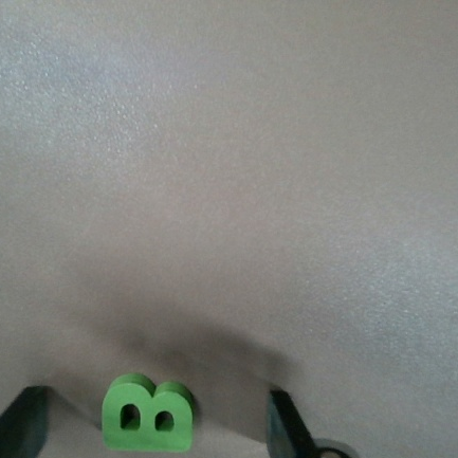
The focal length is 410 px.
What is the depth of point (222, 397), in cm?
14.6
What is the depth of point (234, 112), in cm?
13.4
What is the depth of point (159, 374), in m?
0.15
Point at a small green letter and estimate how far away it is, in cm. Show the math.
Pixel: (144, 417)
Opposite edges: (102, 410), (192, 414)
Size in the image = sqrt((192 - 102)^2 + (414 - 410)^2) = 90 px
Physical size: about 3.1 cm
Distance from the camera = focal length * physical size / size in the image = 410 * 3.1 / 90 = 14.1 cm
